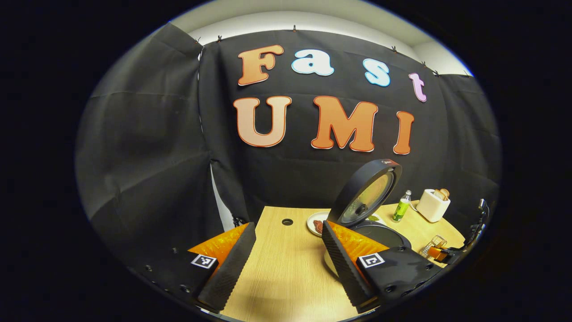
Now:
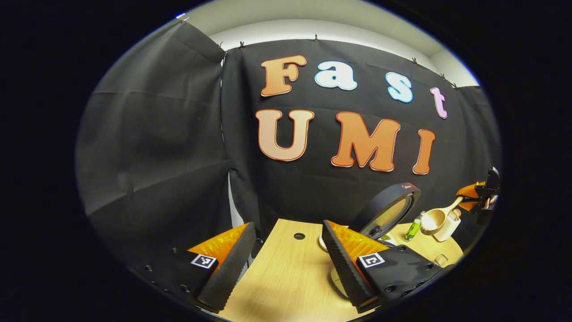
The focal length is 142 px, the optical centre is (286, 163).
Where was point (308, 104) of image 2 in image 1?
[285, 90]
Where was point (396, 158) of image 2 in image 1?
[376, 138]
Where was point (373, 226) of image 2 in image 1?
[358, 204]
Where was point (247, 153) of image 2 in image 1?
[227, 143]
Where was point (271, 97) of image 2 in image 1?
[248, 86]
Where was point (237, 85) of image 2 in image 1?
[214, 76]
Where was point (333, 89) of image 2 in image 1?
[310, 75]
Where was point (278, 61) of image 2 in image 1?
[255, 51]
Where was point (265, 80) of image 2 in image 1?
[242, 70]
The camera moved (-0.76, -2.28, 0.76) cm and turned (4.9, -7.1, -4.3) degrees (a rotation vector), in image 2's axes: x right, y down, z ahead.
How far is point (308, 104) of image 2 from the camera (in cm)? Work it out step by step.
Match in image 1: (285, 90)
Lens distortion: too large to triangulate
Estimated depth ≈ 68.0 cm
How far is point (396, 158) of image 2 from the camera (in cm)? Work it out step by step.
Match in image 1: (376, 138)
Lens distortion: too large to triangulate
Estimated depth ≈ 62.2 cm
